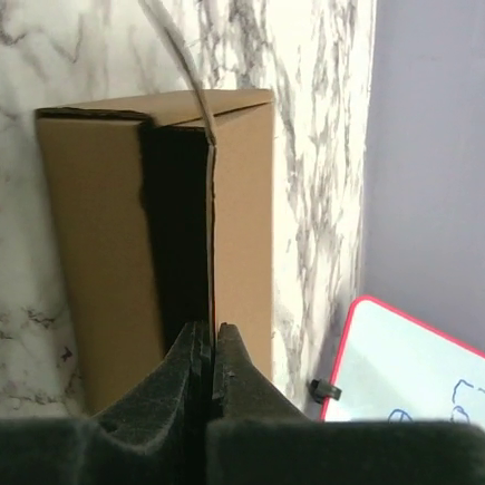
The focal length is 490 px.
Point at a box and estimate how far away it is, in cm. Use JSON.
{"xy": [139, 192], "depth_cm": 16.3}
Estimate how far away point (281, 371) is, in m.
0.461
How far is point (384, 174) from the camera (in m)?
0.647
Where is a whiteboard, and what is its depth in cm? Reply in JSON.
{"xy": [408, 374], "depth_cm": 59.0}
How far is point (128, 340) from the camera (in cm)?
19.4
